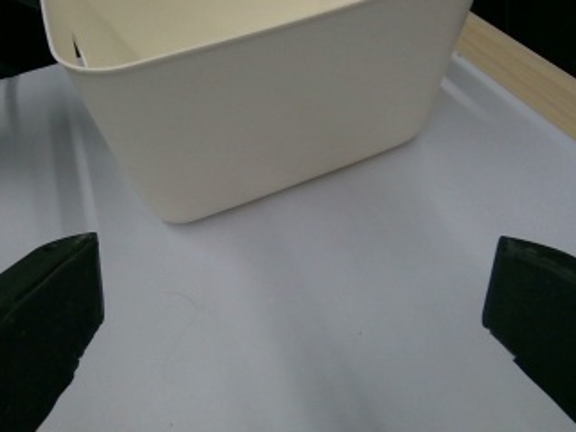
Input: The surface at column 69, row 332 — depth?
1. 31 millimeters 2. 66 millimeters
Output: 2
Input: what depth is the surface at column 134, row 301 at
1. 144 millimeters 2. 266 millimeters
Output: 2
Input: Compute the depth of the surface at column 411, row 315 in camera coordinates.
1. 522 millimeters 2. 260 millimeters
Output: 2
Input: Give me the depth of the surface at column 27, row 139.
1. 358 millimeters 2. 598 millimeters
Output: 1
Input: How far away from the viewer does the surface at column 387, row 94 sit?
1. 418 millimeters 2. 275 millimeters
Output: 2
